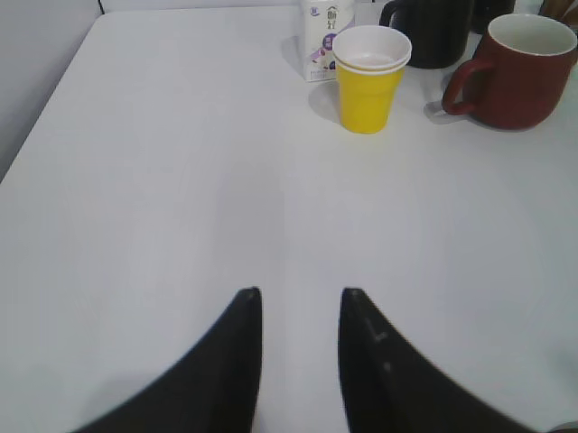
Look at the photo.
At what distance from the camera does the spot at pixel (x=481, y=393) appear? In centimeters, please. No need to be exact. roughly 27 cm
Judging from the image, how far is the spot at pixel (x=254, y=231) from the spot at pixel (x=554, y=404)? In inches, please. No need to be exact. roughly 9 in
